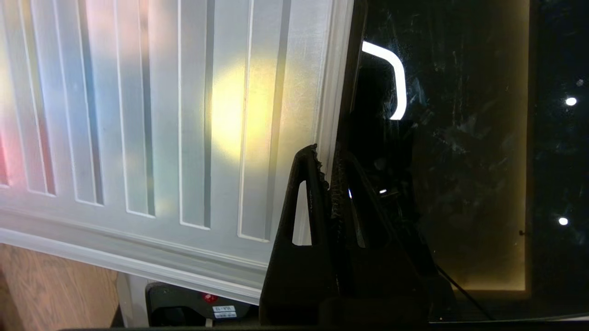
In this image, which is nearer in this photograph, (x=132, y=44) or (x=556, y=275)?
(x=132, y=44)

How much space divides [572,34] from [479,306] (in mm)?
180

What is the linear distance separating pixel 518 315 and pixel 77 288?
1219mm

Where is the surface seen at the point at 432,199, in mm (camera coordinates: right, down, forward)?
(91, 21, 196)

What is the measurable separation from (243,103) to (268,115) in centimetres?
1.3

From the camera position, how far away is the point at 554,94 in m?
0.165

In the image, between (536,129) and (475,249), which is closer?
(536,129)

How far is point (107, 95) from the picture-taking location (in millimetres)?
148

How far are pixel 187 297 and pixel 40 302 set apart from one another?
94.3cm

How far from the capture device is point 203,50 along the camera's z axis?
0.135 metres

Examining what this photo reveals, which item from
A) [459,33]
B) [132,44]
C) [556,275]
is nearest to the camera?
[132,44]

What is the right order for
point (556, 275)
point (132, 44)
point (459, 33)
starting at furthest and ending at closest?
point (556, 275) → point (459, 33) → point (132, 44)

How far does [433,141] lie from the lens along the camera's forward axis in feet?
0.609

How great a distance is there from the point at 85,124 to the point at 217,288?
0.109 meters

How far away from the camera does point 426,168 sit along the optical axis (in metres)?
0.191

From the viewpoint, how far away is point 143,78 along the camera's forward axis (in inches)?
5.64

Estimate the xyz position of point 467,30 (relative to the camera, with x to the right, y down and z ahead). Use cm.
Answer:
(9.7, -7.7, 16.5)

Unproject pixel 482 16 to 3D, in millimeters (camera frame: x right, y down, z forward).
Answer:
(104, -83, 162)

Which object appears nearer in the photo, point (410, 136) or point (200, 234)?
point (200, 234)

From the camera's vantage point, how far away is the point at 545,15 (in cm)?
15.6

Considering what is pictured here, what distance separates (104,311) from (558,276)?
3.955ft

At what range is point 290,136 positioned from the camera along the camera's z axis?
13.6 centimetres

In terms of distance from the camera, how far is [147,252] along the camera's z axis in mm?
156
